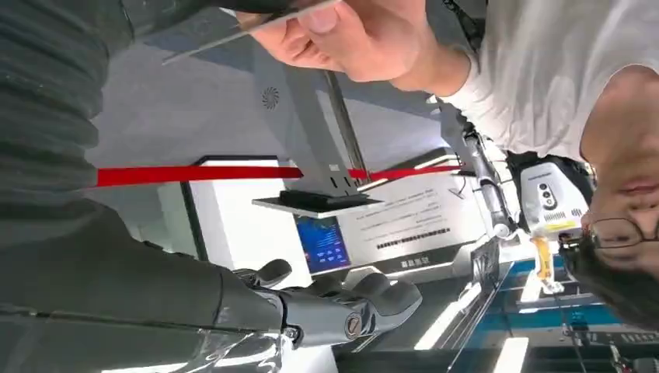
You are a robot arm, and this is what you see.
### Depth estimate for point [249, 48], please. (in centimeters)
195.7 centimeters

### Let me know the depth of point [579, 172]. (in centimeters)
168.1 centimeters

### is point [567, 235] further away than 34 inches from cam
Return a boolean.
True

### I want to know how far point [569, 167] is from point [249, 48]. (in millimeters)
1837 millimeters

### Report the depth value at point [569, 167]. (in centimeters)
166.4 centimeters

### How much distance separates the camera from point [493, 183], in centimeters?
195.4 centimeters

